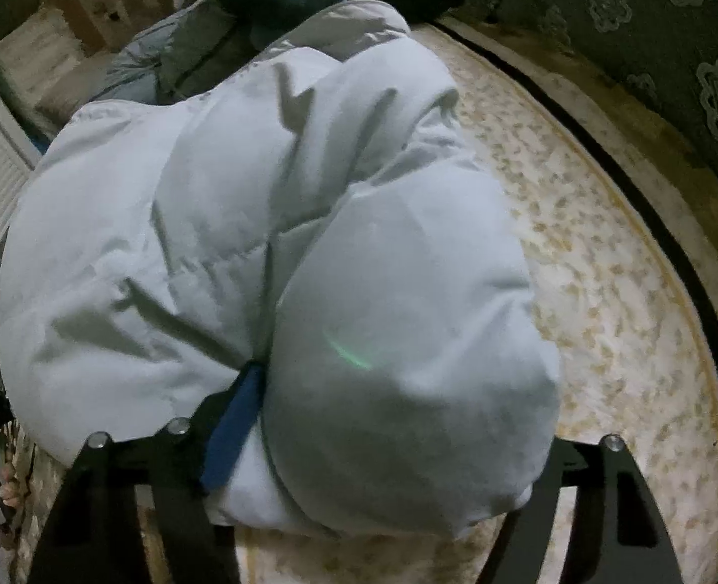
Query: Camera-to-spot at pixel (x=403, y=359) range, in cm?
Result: about 6.3 centimeters
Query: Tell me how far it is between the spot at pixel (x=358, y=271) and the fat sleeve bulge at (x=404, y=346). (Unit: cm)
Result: about 2.2 centimeters
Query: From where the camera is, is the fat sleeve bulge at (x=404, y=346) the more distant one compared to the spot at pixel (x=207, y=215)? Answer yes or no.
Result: no
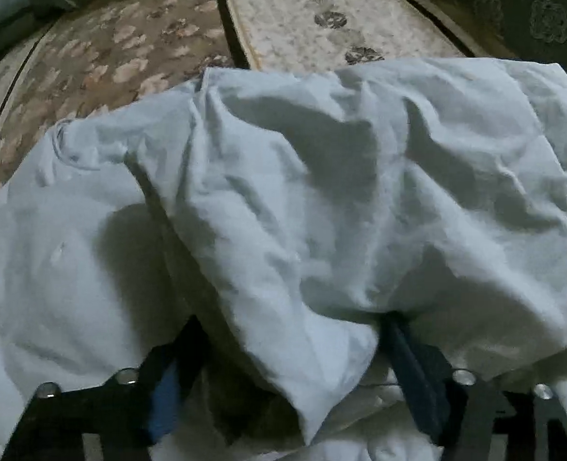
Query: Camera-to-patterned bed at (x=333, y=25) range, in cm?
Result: about 32.7 centimeters
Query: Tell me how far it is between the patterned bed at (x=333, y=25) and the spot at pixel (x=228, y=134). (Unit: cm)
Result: about 34.4 centimeters
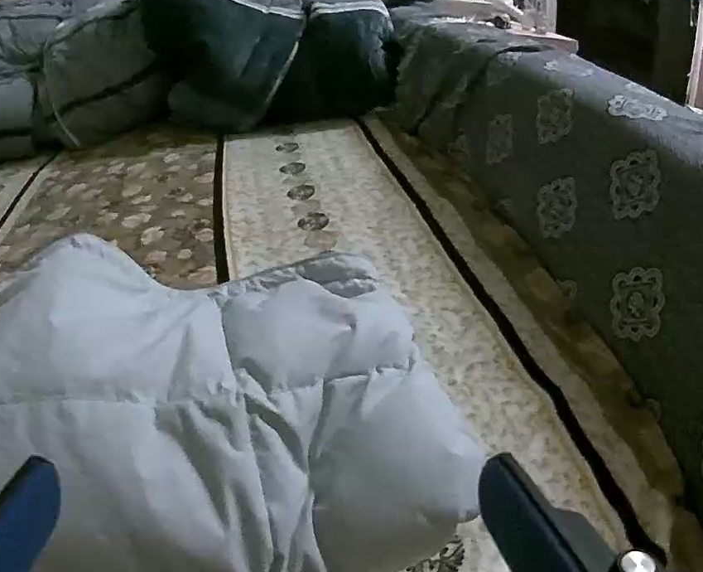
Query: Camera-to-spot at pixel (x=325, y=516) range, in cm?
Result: about 26.8 centimeters
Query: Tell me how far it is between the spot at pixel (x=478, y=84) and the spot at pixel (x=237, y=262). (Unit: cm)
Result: about 48.6 centimeters
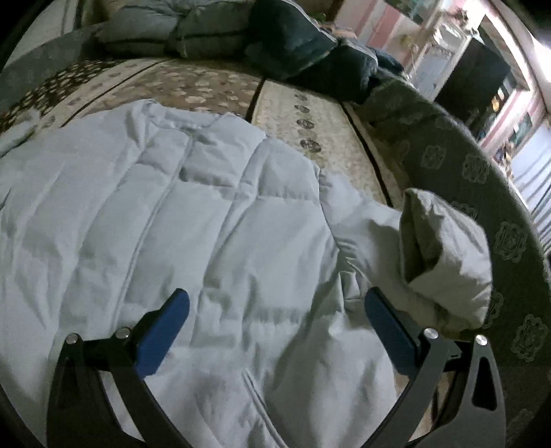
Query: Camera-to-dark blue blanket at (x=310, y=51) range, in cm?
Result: about 56.4 centimeters
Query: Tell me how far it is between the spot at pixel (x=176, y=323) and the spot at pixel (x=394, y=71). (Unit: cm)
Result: about 140.8 centimeters
